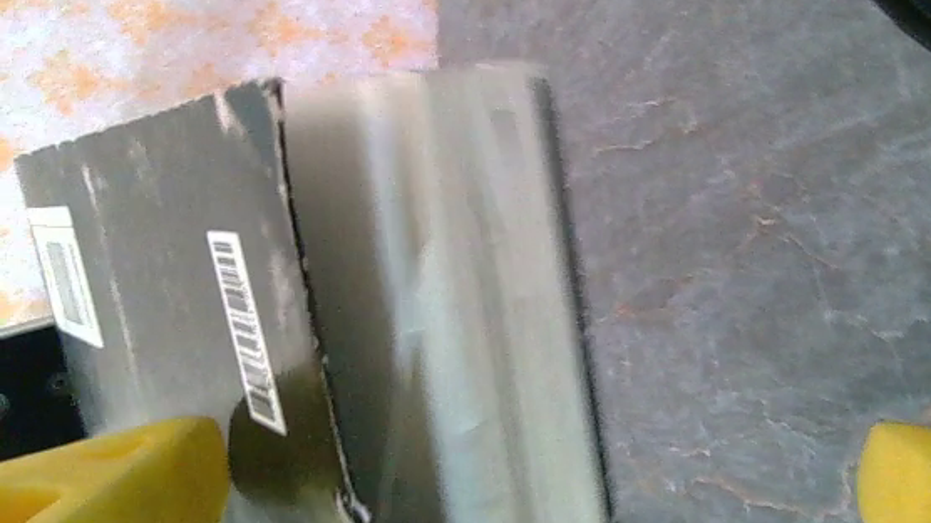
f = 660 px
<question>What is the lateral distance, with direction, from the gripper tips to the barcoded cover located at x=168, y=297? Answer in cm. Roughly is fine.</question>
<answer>left: 6 cm</answer>
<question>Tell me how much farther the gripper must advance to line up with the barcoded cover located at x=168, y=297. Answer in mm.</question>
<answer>14 mm</answer>
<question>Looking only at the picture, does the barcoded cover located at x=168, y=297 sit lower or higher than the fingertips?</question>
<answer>higher</answer>
